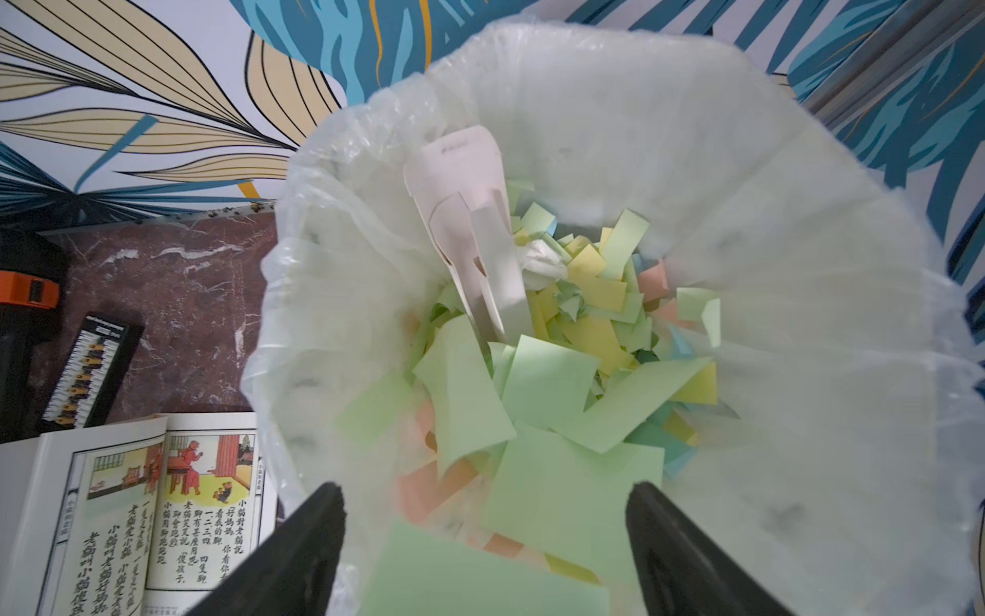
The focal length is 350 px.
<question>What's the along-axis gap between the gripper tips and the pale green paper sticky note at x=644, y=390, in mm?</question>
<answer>81</answer>
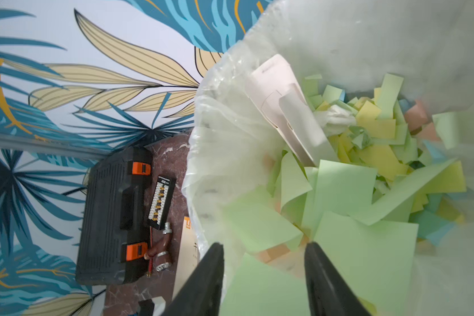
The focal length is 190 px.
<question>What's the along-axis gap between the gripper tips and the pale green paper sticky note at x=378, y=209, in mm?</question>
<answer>50</answer>
